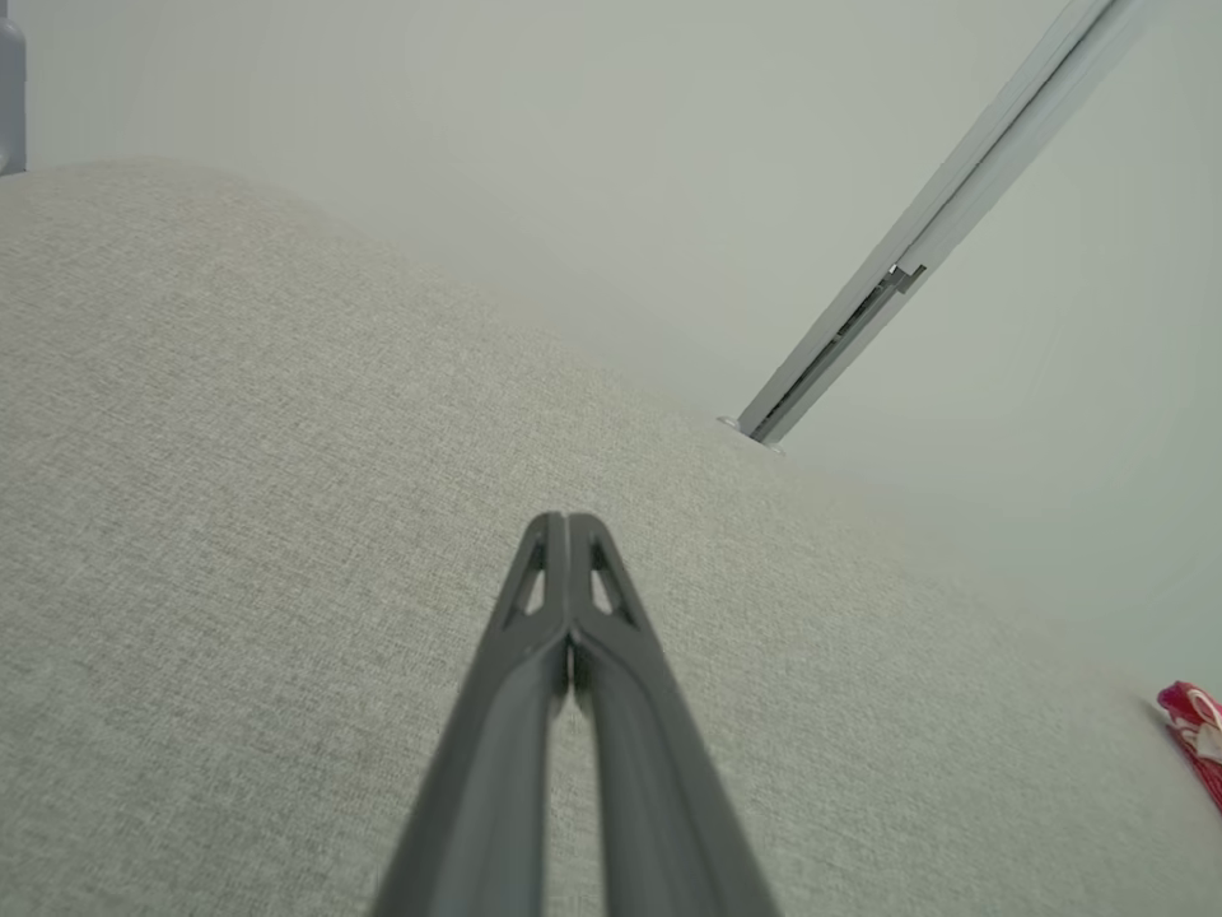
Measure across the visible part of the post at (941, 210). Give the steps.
Real size ≈ 7.0 cm
Edge pixels: (919, 193), (968, 233)
Apparent size = sqrt((968 - 919)^2 + (233 - 193)^2) = 63 px
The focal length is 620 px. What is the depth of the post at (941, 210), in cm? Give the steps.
Depth = focal length * real size / apparent size = 620 * 7.0 / 63 = 68.9 cm
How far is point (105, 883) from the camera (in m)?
0.12
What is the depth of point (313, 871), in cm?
14.2
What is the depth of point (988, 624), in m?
0.41
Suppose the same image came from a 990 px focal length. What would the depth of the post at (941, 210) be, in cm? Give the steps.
Depth = focal length * real size / apparent size = 990 * 7.0 / 63 = 110.0 cm
